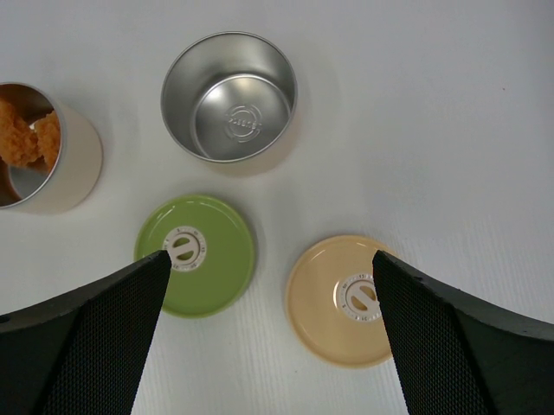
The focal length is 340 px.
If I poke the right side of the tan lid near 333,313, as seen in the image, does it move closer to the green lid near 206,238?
yes
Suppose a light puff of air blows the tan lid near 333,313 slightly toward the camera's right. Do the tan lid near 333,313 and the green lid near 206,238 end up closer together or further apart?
further apart
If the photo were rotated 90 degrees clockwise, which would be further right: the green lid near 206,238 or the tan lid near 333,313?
the green lid
